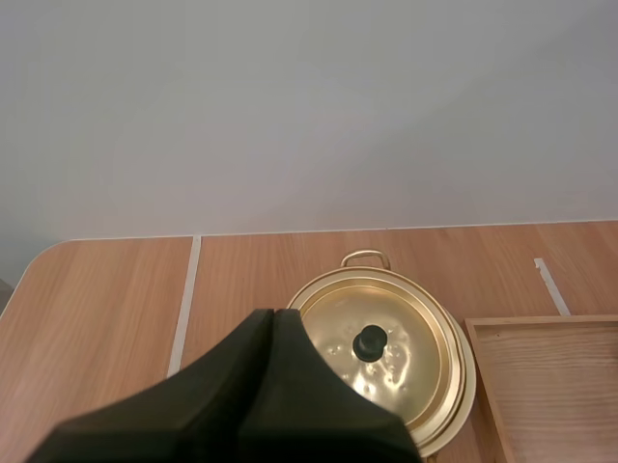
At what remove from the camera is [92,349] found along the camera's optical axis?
420 mm

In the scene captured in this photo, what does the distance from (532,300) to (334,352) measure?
10.64 inches

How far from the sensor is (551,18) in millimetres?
311

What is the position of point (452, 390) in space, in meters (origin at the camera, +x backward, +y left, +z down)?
(-0.320, -0.117, 0.137)

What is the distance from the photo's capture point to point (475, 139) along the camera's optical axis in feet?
1.335

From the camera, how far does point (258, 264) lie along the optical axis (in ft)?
1.606

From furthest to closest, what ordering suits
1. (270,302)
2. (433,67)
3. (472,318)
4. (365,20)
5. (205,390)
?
(270,302) > (472,318) > (433,67) > (365,20) > (205,390)

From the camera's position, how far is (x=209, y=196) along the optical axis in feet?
1.511

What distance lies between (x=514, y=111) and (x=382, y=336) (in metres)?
0.264

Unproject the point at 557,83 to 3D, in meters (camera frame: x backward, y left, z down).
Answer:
(-0.358, -0.233, -0.142)

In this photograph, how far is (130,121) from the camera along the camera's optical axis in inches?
14.63

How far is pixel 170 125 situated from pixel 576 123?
426 mm

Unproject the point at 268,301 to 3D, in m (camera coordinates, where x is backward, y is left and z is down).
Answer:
(-0.455, 0.057, 0.086)

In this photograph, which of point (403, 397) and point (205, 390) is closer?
point (205, 390)

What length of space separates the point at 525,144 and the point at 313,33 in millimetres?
266

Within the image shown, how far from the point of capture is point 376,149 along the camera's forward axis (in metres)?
0.414

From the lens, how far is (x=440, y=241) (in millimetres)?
510

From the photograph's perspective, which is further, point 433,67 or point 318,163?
point 318,163

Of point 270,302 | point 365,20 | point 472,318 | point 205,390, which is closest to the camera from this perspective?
point 205,390

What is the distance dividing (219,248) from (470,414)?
1.159 feet

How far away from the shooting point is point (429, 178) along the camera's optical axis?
451 mm

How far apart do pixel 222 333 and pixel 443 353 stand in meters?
0.241

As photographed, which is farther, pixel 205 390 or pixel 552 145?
pixel 552 145
